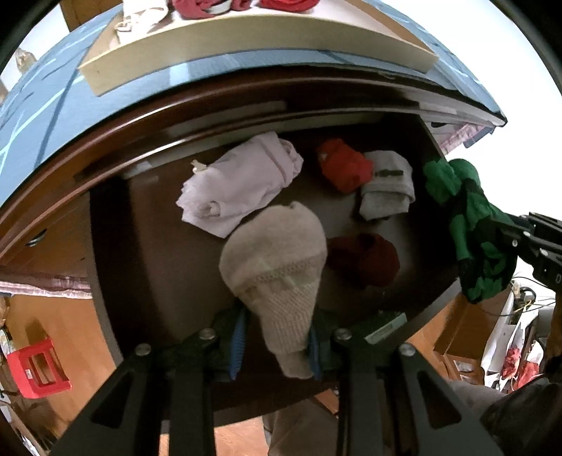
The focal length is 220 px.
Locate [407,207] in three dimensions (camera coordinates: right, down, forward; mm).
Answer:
(162, -40, 227)

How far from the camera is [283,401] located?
0.119 metres

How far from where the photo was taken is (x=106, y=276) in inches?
5.44

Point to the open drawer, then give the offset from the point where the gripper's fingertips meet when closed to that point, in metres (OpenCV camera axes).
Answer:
(105, 246), offset (-0.154, -0.029, 0.020)

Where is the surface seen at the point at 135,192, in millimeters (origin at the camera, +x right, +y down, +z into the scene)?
(-170, -58, 217)

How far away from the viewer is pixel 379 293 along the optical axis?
0.233 metres

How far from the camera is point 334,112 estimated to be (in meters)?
0.162

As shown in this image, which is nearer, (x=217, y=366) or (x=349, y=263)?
(x=217, y=366)

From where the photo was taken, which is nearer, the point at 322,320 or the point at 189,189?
the point at 322,320

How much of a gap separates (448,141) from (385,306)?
559 mm

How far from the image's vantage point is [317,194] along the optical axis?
0.811 ft

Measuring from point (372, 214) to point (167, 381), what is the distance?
25.2 cm

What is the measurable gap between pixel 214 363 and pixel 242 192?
0.175 meters

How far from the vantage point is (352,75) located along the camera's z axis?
4.34 inches

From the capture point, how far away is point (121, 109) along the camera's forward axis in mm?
76

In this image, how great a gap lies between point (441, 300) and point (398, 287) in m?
0.084

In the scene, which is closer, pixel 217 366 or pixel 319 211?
pixel 217 366

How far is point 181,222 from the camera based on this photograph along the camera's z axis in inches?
8.60
